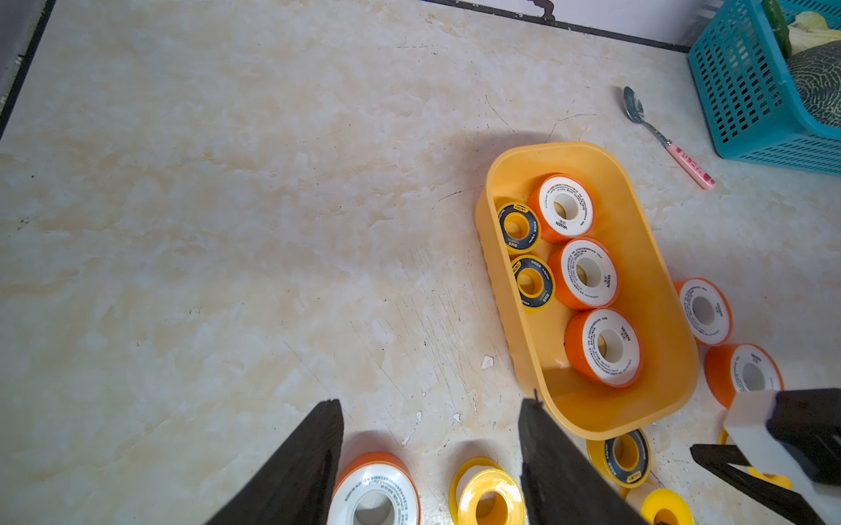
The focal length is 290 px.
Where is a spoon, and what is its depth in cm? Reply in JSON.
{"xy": [705, 181], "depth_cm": 39.6}
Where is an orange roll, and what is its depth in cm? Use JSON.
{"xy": [562, 195], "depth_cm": 33.0}
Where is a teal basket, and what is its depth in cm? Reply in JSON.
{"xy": [763, 128], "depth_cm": 37.2}
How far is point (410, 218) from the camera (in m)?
0.311
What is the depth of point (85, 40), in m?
0.295
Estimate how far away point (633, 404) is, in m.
0.263
